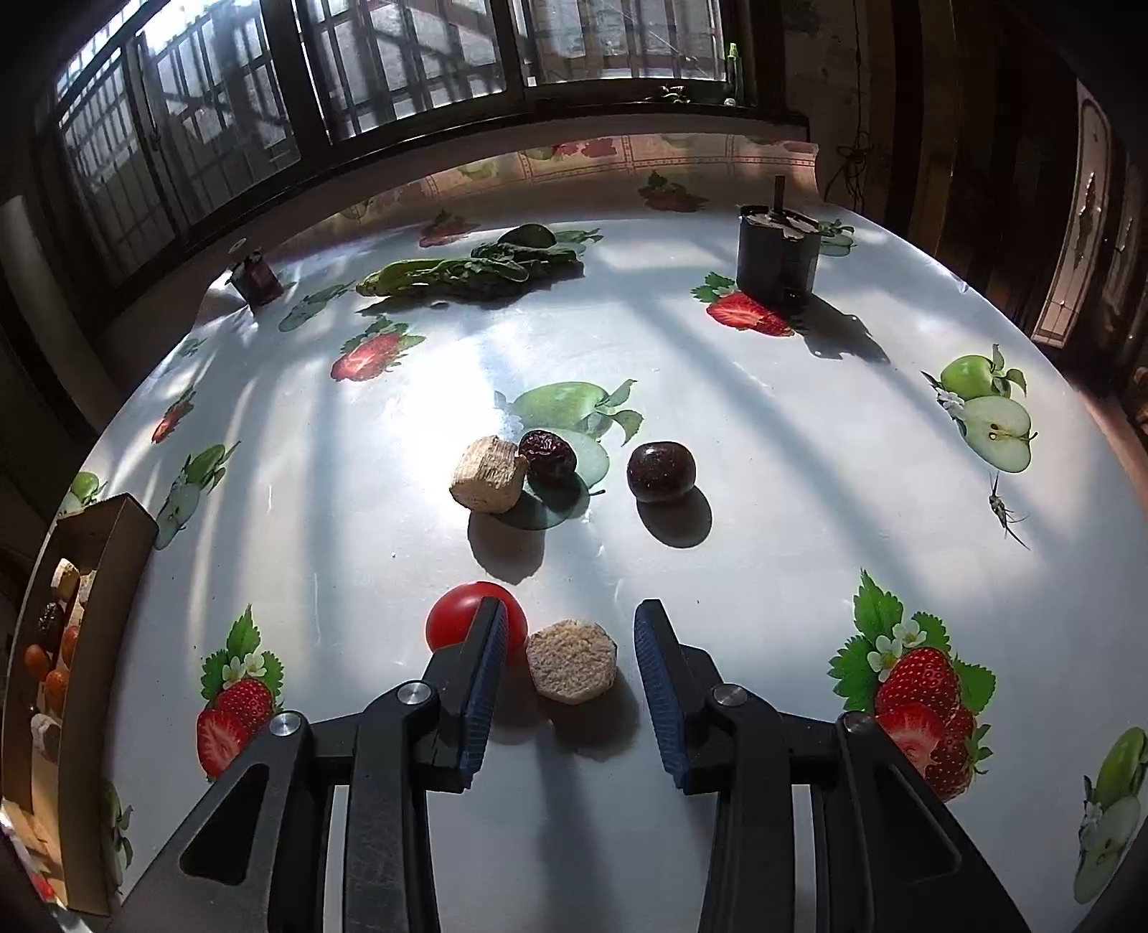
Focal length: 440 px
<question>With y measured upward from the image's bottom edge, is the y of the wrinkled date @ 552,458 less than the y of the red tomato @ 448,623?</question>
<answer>No</answer>
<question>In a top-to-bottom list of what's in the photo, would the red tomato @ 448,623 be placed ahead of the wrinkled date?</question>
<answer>No</answer>
